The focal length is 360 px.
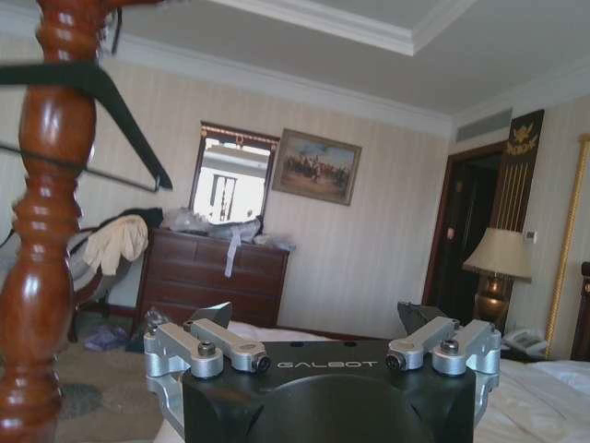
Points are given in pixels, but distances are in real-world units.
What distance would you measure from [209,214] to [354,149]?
1.585m

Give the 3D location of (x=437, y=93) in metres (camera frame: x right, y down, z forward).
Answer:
(1.302, -1.229, 3.354)

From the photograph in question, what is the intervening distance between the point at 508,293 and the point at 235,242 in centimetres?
214.9

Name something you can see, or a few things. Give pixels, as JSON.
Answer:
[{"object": "hanger", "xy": [121, 102]}]

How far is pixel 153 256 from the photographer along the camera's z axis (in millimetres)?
2942

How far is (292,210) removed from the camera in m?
3.626

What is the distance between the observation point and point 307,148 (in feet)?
11.850

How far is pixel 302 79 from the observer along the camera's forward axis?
3558mm

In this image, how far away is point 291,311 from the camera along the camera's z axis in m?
3.663

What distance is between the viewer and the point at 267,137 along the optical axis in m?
3.489

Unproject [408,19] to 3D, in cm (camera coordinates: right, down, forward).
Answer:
(77.6, -143.3, 250.4)

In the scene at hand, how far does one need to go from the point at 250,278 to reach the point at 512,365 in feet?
6.604

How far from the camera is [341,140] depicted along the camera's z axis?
3683 millimetres

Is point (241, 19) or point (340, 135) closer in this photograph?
point (241, 19)

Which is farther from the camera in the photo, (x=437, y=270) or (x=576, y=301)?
(x=437, y=270)

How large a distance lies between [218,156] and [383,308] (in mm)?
2287

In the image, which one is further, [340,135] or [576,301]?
[340,135]

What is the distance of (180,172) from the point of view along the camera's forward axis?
3427 millimetres
